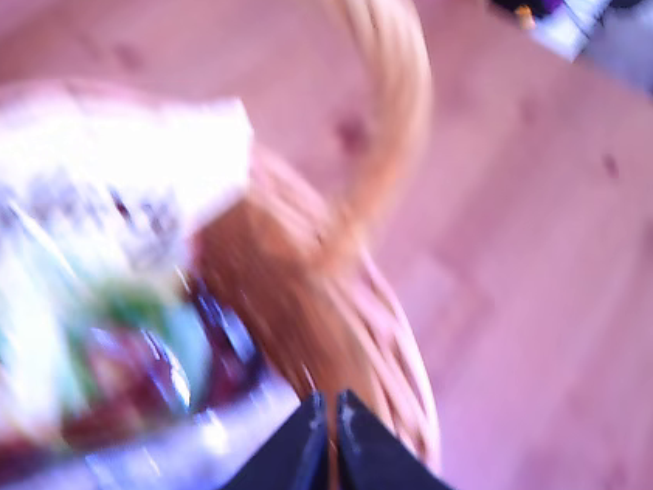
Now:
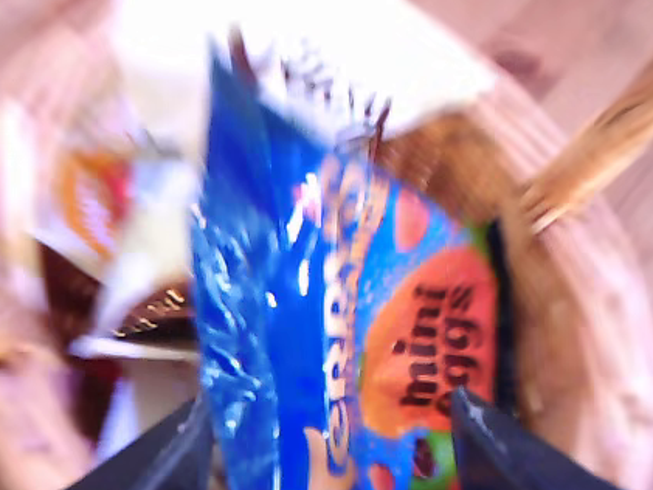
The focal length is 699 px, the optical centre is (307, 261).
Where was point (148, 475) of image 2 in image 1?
on the gripper
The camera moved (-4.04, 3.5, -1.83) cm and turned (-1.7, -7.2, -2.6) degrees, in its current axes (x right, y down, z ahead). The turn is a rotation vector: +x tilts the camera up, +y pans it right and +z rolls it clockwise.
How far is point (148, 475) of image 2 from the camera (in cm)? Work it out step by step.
Same point in image 1: it moves with the camera, so can't triangulate
Depth by eye ≈ 9.8 cm
